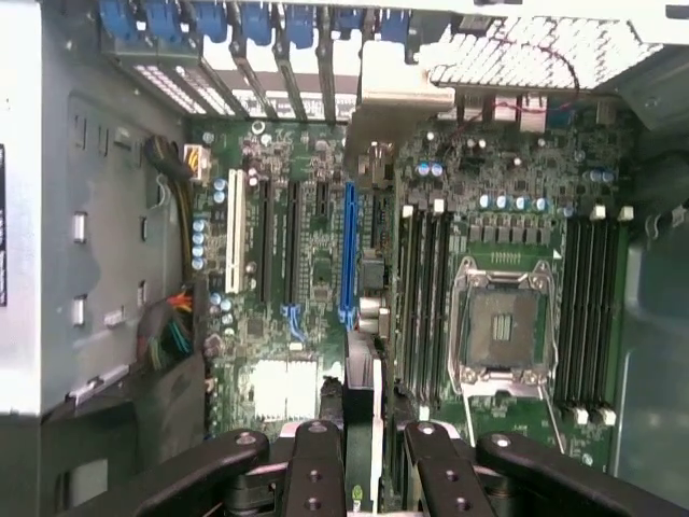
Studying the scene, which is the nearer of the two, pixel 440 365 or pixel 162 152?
pixel 162 152

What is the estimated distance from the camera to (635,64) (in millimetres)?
228

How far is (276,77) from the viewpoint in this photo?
0.732ft

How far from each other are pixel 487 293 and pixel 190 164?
22.6 centimetres

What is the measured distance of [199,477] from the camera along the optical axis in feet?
0.275

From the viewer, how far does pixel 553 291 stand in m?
0.312

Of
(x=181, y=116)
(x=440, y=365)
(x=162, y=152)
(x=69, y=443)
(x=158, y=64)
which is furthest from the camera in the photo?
(x=440, y=365)

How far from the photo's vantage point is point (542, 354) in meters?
0.314

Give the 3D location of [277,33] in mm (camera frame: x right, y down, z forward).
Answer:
(-30, -105, 192)

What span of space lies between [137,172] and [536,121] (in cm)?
25.2

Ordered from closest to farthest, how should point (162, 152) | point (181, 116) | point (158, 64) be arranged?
point (158, 64) < point (162, 152) < point (181, 116)

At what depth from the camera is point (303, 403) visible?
0.313 m

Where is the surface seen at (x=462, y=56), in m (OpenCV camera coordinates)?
(0.065, -0.113, 0.229)

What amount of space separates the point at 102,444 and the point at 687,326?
0.328 m

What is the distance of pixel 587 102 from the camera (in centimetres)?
28.6

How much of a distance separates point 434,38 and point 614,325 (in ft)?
0.811

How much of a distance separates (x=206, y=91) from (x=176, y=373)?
166 millimetres

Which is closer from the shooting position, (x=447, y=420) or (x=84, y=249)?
(x=84, y=249)

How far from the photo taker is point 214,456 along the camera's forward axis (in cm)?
9.0

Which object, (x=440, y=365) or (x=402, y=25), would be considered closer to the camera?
(x=402, y=25)

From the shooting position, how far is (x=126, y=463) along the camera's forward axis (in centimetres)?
19.8

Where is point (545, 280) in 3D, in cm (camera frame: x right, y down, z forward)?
(14.9, 1.3, 31.1)

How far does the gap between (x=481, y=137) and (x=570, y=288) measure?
12.8 cm
